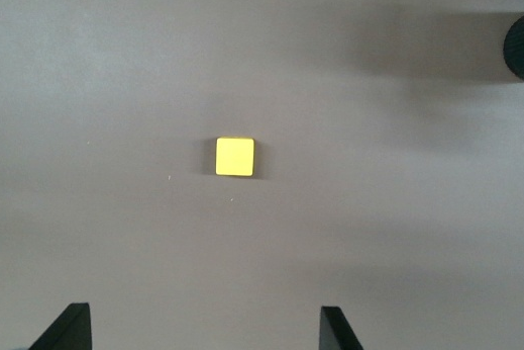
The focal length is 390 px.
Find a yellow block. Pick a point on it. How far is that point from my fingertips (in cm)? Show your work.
Where the fingertips would meet: at (209, 316), depth ≈ 16.4 cm
Yellow block: at (235, 151), depth ≈ 52.6 cm
Ahead = object depth - fingertip depth = 52.6 - 16.4 = 36.2 cm
Right of the fingertips ≈ 1.2 cm
Down from the fingertips ≈ -9.0 cm
Total distance = √(ahead² + right² + down²) = √(36.2² + 1.2² + (-9.0)²) = 37.3 cm
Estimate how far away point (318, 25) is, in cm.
54.5
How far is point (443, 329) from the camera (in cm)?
59.7
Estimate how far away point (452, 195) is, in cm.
57.0
